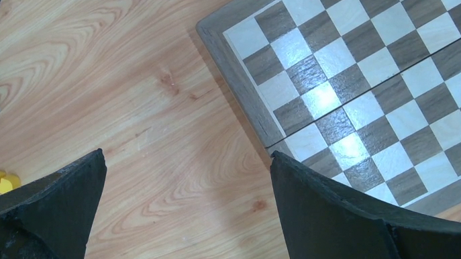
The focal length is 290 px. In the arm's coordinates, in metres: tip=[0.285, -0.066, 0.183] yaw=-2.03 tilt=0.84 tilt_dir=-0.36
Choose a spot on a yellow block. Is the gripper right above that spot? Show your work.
Yellow block: pixel (0, 182)
Going straight down, the gripper lands at: (205, 128)
Gap right in the image ≈ -0.234 m
Gap up in the image ≈ -0.066 m
Image right, in the arm's axes = (cos(yaw), sin(yaw)) = (cos(-2.03), sin(-2.03)) = (-0.443, -0.896)
Image up, in the arm's axes = (-sin(yaw), cos(yaw)) = (0.896, -0.443)
Move = gap right × image right + gap up × image up = -0.234 × (-0.443, -0.896) + (-0.066) × (0.896, -0.443) = (0.045, 0.239) m
New position = tip + move = (0.285, -0.066) + (0.045, 0.239) = (0.330, 0.173) m
Distance to move = √(0.045² + 0.239²) = 0.243 m
Lined up (within 0.02 m)? 0.243 ≥ 0.02, so no
